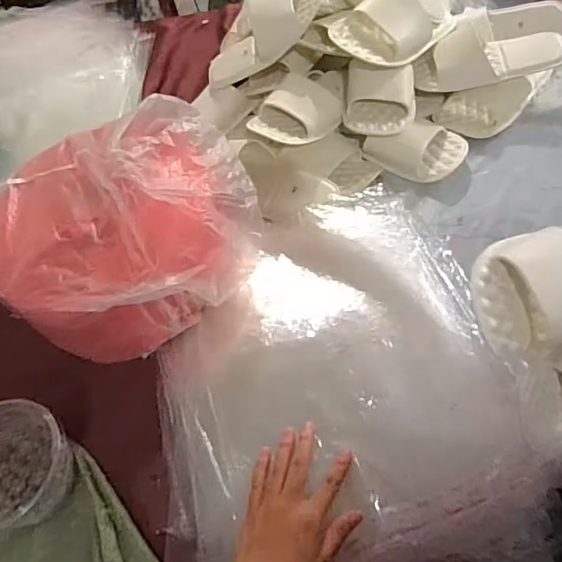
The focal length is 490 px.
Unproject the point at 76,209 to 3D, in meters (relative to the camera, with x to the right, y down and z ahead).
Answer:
(-0.229, -0.084, 0.559)

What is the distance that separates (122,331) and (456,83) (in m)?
0.565

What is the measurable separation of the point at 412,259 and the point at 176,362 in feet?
0.988

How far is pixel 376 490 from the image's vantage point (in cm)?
50.0

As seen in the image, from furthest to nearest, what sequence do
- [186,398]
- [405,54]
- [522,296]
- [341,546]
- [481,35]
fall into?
[481,35] → [405,54] → [186,398] → [341,546] → [522,296]

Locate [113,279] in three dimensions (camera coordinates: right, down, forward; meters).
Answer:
(-0.166, -0.005, 0.501)

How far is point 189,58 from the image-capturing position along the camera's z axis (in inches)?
35.78

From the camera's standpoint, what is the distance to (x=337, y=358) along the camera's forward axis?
55.1 cm

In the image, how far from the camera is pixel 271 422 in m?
0.532

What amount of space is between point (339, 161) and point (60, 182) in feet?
1.192

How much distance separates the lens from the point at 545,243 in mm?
426

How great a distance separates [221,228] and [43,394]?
309 mm

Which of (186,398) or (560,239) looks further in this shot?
(186,398)

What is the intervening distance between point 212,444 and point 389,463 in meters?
0.179

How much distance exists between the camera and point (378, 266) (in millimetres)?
588

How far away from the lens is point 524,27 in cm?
73.8

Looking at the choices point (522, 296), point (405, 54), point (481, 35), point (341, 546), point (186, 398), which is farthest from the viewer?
point (481, 35)

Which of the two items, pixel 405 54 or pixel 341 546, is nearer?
pixel 341 546

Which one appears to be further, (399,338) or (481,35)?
(481,35)

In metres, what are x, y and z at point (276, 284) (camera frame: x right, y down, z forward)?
(-0.003, 0.000, 0.601)

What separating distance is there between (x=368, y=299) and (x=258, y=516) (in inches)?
9.85

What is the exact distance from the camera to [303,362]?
1.813 feet

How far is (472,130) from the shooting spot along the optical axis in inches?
27.79
